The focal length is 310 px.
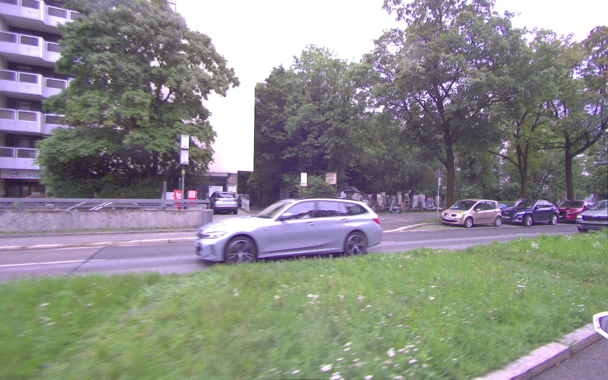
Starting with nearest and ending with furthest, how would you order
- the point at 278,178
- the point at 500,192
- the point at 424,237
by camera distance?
the point at 424,237
the point at 278,178
the point at 500,192

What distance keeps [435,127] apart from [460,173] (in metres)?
21.3

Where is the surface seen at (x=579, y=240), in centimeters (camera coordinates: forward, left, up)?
(766, -670, -113)

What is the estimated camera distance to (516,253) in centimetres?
700

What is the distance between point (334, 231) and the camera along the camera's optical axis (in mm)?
7369

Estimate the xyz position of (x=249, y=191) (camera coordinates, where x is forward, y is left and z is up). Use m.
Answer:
(53.72, 9.75, 0.21)

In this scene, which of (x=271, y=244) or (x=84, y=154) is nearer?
(x=271, y=244)

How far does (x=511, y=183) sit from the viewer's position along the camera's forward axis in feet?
119

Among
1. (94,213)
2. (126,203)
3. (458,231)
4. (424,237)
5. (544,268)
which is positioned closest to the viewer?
(544,268)

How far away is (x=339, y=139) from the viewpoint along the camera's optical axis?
82.0ft

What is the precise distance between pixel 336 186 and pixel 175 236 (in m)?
19.2

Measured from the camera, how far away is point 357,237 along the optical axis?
7692 millimetres

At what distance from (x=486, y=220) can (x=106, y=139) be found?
75.3ft

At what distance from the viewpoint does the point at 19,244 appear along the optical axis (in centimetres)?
913

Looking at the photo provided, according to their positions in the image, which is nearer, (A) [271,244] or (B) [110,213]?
(A) [271,244]

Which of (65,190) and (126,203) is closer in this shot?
(126,203)

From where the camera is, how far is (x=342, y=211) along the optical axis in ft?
29.7

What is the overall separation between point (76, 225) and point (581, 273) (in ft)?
48.8

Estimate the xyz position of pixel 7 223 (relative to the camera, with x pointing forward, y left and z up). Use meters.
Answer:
(10.86, 10.40, -1.05)

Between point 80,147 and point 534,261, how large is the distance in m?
19.4

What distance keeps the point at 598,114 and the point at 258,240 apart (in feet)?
101

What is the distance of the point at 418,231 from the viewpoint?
1367 cm

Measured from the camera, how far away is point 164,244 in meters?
9.69
